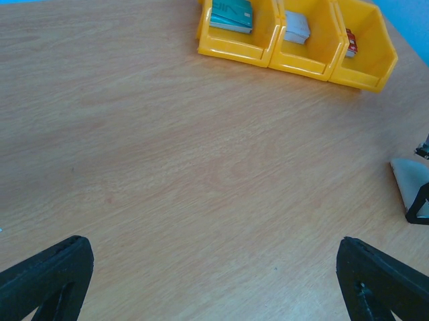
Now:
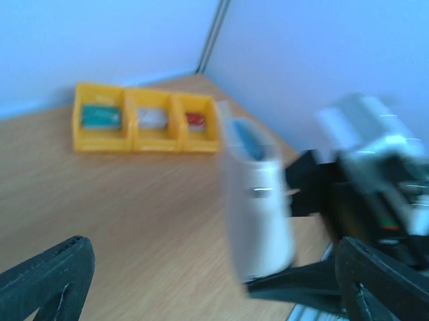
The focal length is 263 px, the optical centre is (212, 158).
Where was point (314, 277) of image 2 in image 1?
moved
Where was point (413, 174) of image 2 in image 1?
out of view
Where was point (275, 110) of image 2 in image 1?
out of view
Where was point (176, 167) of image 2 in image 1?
[315, 101]
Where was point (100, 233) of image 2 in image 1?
[224, 170]
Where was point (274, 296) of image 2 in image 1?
moved
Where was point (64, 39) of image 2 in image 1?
out of view
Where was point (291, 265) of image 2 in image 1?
moved
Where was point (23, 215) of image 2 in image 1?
[137, 125]
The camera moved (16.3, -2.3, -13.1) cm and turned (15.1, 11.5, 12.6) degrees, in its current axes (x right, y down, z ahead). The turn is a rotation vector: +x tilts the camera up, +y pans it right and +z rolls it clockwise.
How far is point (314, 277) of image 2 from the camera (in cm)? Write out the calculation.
Match in image 1: it moved, so can't triangulate
Estimated depth: about 15.0 cm
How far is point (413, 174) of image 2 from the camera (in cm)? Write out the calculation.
Match in image 1: out of view, so can't triangulate
Estimated depth: about 11.5 cm
